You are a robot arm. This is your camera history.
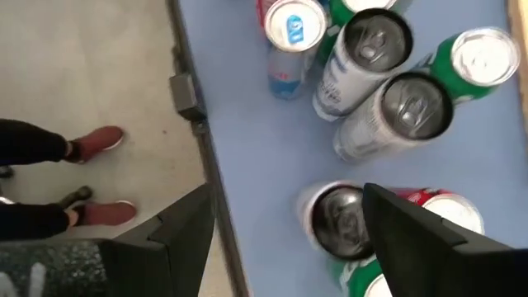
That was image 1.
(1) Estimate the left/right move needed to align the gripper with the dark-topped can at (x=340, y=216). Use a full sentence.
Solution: Relative to the jaws, the side-to-side position of the dark-topped can at (x=340, y=216) is 0.038 m right.
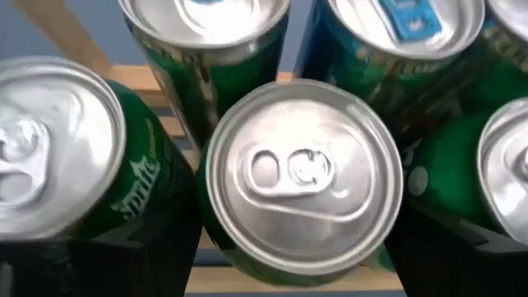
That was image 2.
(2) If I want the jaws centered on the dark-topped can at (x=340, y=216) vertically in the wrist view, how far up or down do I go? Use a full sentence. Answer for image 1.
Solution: In the wrist view, the vertical jog that puts the tool tip in line with the dark-topped can at (x=340, y=216) is 0.049 m down.
